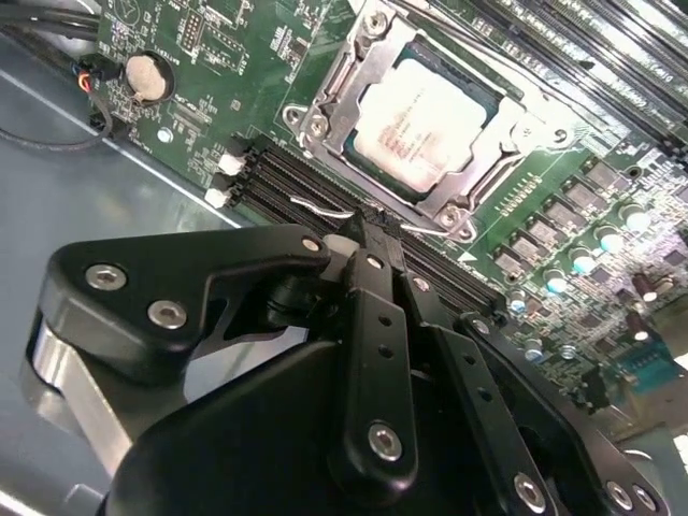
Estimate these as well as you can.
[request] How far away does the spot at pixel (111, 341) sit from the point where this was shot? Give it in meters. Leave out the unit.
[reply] 0.065
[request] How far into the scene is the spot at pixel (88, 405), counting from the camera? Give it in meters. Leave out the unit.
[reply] 0.066
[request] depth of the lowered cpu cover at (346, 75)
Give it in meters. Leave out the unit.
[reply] 0.167
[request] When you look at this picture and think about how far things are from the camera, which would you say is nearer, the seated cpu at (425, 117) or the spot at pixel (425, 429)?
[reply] spot at pixel (425, 429)
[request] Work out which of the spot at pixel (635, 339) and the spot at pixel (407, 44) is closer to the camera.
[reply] spot at pixel (407, 44)
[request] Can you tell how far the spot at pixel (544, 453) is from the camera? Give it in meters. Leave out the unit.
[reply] 0.092
